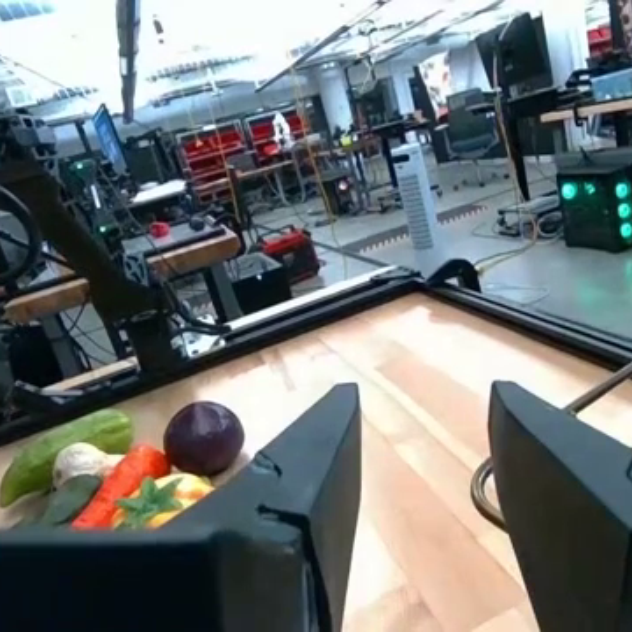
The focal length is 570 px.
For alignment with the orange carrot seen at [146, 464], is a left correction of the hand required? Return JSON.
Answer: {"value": true}
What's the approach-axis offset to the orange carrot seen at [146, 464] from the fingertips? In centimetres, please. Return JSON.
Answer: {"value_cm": 31.0}
